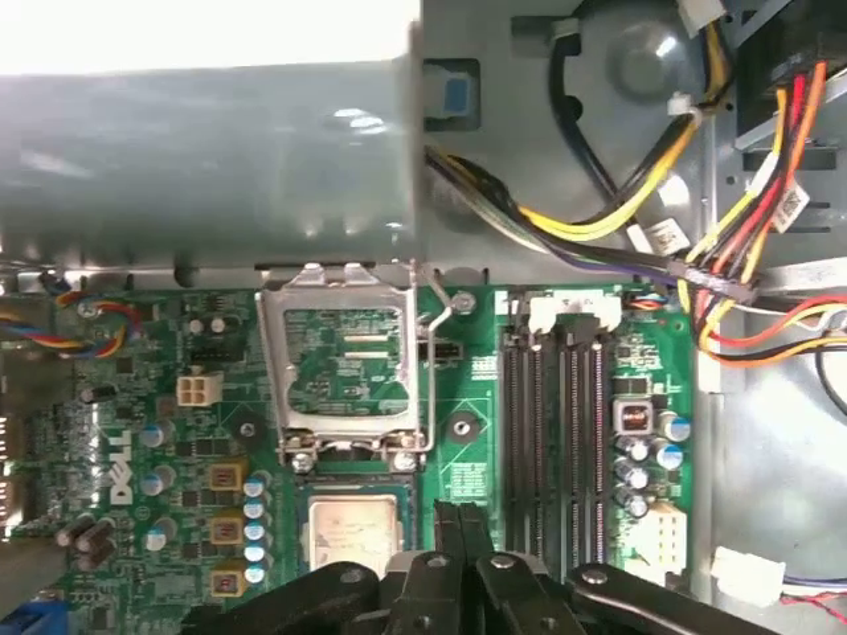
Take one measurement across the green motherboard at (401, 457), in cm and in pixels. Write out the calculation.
Physical size ≈ 23.5 cm
Edge pixels: (10, 466), (687, 451)
Apparent size = √((687 - 10)² + (466 - 451)²) = 677 px
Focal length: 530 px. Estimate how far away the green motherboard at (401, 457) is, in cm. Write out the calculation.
Distance = focal length × physical size / apparent size = 530 × 23.5 / 677 = 18.4 cm
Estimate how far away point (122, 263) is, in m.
0.176
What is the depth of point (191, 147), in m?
0.063
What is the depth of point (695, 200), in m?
0.190
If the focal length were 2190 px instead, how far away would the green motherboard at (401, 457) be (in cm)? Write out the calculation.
Distance = focal length × physical size / apparent size = 2190 × 23.5 / 677 = 76.0 cm
